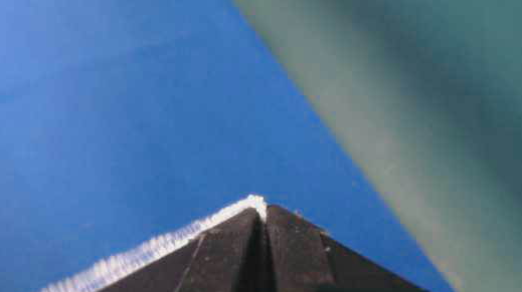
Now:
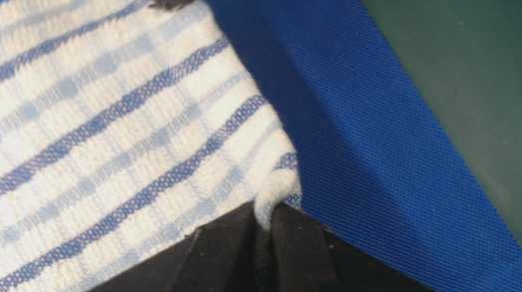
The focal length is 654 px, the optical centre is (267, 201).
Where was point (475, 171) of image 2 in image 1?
[445, 268]
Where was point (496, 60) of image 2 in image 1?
[454, 195]
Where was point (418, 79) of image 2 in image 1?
[404, 211]
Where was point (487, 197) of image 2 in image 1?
[455, 285]
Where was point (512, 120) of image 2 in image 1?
[468, 234]
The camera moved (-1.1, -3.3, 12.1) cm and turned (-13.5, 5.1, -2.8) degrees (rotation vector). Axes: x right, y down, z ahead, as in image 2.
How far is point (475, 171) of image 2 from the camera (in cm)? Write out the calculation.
In image 1: (445, 268)
Lens distortion: small
Corrected for the turn = (445, 268) rotated by (13.5, -5.1, 2.8) degrees = (384, 120)
Shift in x = 384 - 475 = -91 px
Pixels from centre = 384 - 267 = 117 px
Depth = (focal length * move right - pixels from centre * move ahead) / shift = (654 * (-1.1) - 117 * 12.1) / (-91) = (-719.4 - 1415.7) / (-91) = -2135.1 / (-91) = 23.5 cm
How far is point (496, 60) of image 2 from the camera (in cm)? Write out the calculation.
In image 1: (454, 195)
Lens distortion: small
Corrected for the turn = (454, 195) rotated by (13.5, -5.1, 2.8) degrees = (400, 47)
Shift in x = 400 - 496 = -96 px
Pixels from centre = 400 - 267 = 133 px
Depth = (focal length * move right - pixels from centre * move ahead) / shift = (654 * (-1.1) - 133 * 12.1) / (-96) = (-719.4 - 1609.3) / (-96) = -2328.7 / (-96) = 24.3 cm
